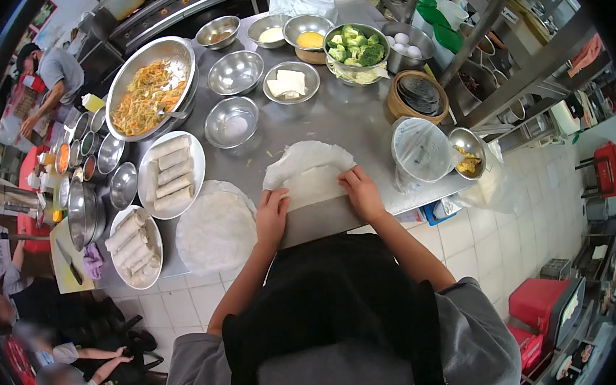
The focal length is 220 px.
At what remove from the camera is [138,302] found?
1.308m

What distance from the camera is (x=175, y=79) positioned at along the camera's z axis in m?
0.547

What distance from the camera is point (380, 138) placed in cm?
62.7

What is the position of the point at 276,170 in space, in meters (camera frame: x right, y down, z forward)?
(-0.079, -0.056, 0.562)

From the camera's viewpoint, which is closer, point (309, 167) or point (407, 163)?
point (407, 163)

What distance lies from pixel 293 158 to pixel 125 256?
56.4 centimetres

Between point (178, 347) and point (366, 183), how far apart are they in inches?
18.57

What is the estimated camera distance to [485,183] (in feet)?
2.044

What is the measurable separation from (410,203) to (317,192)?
251 mm

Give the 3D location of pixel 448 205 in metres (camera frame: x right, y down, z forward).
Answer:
(0.550, 0.045, 0.754)

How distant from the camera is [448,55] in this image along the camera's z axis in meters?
0.512

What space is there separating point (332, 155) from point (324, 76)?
29.1cm

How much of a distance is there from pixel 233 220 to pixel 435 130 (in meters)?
0.576

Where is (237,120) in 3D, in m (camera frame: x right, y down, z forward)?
(-0.194, -0.200, 0.576)

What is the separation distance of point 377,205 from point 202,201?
1.454ft

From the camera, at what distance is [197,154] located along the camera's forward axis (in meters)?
0.547

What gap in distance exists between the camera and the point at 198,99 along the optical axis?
2.058 ft

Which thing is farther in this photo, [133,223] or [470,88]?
[470,88]

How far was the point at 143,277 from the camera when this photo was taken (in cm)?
48.3

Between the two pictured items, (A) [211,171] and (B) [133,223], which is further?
(A) [211,171]

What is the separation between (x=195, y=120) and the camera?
611 mm
